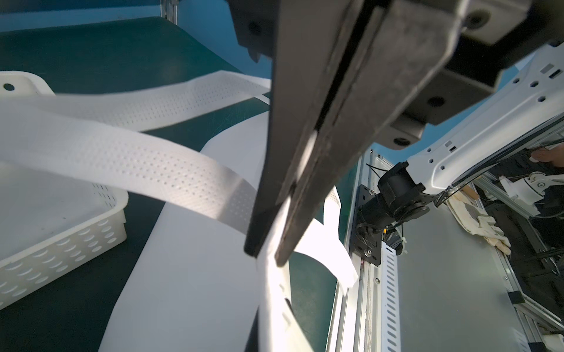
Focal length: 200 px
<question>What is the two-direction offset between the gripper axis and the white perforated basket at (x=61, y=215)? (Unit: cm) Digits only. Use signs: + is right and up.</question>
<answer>-26, -4</answer>
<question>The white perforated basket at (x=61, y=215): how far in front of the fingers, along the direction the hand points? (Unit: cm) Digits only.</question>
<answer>13</answer>
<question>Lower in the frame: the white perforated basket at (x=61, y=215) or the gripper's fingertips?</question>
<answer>the gripper's fingertips</answer>
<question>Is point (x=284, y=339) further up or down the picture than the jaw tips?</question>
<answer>down</answer>
